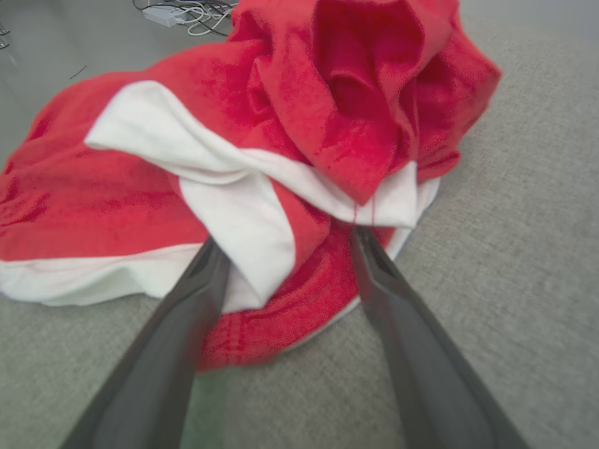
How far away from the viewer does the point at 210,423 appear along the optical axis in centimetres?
9.4

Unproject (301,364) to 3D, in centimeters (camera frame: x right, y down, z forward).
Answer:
(0.1, 4.5, 10.0)

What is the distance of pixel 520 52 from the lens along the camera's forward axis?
7.62 inches

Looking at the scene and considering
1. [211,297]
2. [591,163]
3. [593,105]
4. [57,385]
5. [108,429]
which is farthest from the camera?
[593,105]

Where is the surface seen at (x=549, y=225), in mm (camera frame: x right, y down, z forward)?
(96, 0, 115)

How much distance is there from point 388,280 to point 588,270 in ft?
0.26

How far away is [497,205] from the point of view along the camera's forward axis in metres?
0.12

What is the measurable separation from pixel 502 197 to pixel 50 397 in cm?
18.7

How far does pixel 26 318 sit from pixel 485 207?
0.638 ft

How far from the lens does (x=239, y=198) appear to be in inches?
3.90

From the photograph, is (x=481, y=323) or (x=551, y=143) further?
(x=551, y=143)

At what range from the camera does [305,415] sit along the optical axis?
92 mm

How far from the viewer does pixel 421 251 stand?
116mm

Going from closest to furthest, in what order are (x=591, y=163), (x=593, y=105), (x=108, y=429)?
(x=108, y=429)
(x=591, y=163)
(x=593, y=105)

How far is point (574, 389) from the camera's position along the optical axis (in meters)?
0.09

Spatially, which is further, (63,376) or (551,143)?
(551,143)

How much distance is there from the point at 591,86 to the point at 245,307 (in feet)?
0.75

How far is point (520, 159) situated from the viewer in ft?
0.45

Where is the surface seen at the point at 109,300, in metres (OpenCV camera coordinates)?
(-0.076, 0.030, 0.123)

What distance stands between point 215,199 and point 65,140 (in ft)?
0.24

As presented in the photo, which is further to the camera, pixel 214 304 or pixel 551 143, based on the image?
pixel 551 143

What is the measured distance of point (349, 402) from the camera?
0.09m

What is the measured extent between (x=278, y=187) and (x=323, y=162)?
17 millimetres
